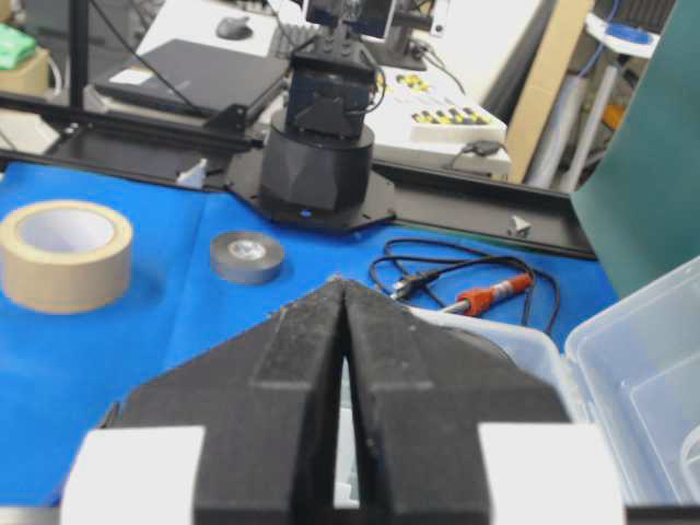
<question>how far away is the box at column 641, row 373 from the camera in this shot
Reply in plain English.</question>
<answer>It's roughly 55.2 centimetres from the lens.</answer>
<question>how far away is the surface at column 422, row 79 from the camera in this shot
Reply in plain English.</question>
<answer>It's roughly 140.7 centimetres from the lens.</answer>
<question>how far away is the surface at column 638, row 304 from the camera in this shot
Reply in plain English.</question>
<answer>It's roughly 53.3 centimetres from the lens.</answer>
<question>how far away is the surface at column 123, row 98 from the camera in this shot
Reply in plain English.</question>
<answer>It's roughly 102.3 centimetres from the lens.</answer>
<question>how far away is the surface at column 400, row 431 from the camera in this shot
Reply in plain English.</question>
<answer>It's roughly 7.9 centimetres from the lens.</answer>
